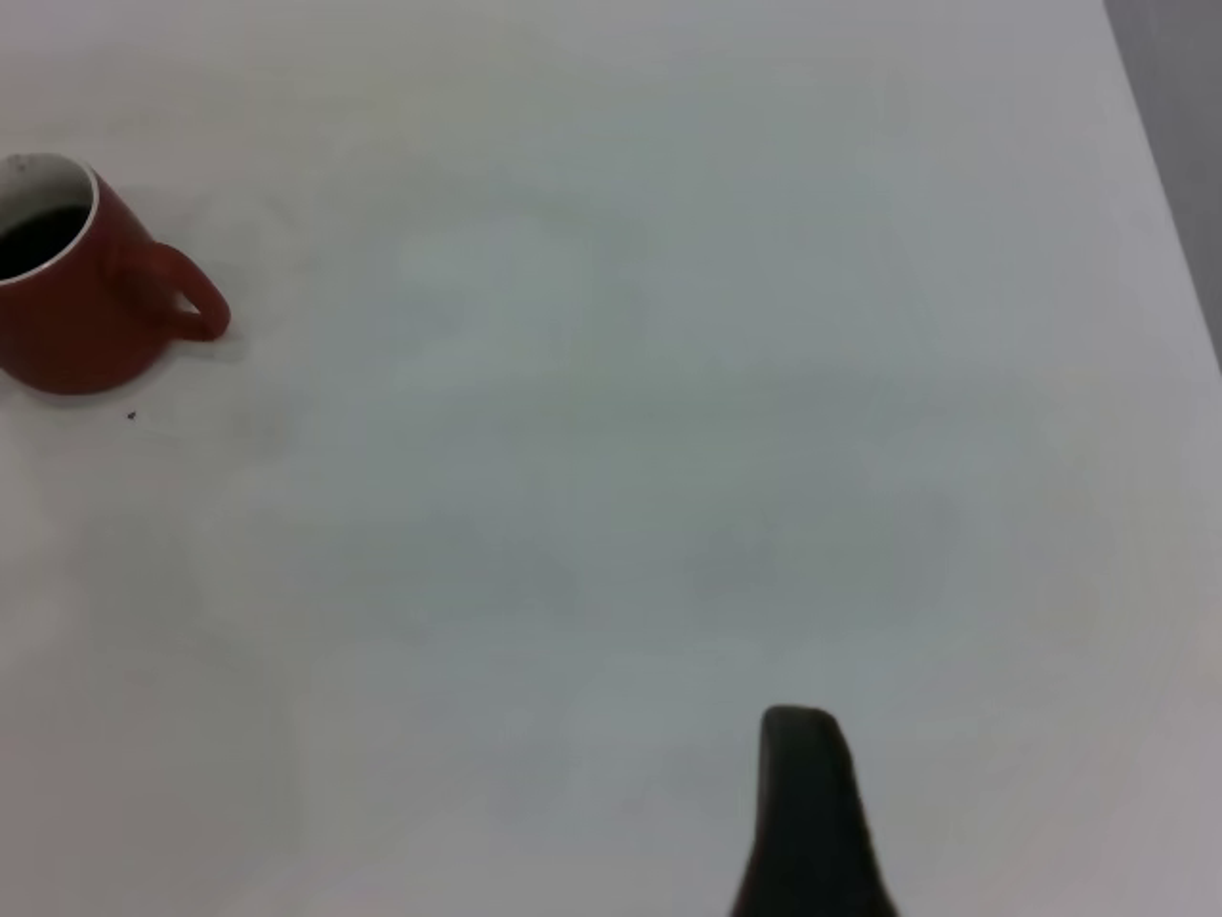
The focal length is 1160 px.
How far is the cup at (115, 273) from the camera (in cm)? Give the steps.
Actual span ≈ 9.3 cm
Edges: (115, 193), (115, 386)
Span in the image = 386 - 193 = 193 px
Depth = focal length × actual span / span in the image = 1160 × 9.3 / 193 = 55.9 cm
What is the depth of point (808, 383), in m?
0.56
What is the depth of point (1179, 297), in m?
0.57
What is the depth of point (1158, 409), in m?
0.54
